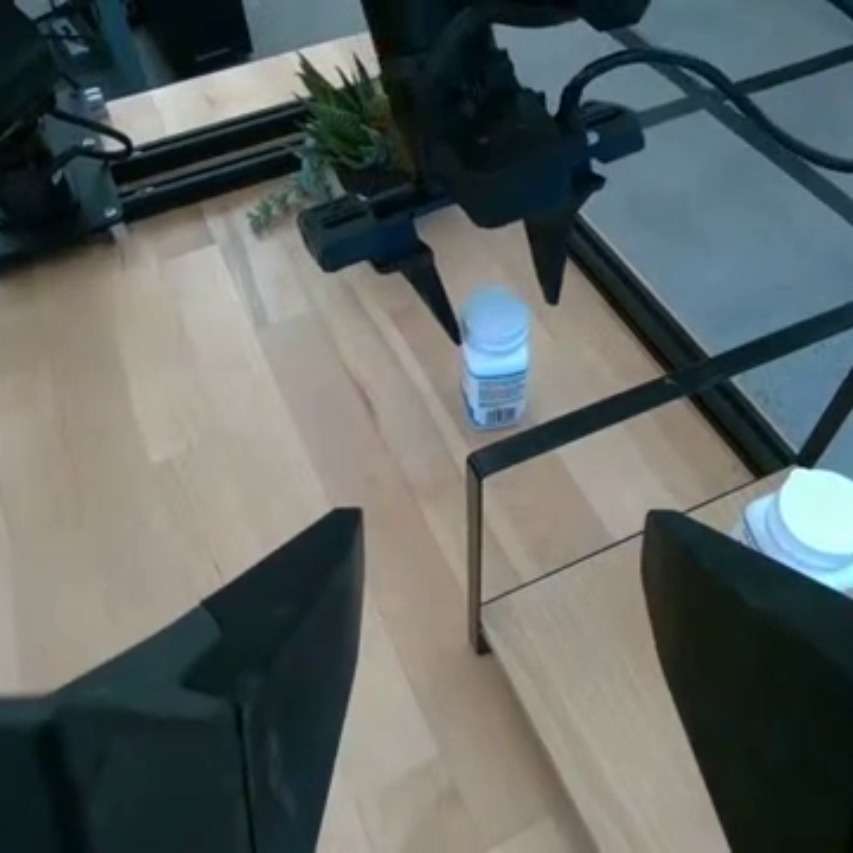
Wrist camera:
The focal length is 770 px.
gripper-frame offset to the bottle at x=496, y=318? 29 millimetres to the right / 45 millimetres down / 338 millimetres forward.
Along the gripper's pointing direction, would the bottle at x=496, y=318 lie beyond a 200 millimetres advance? Yep.
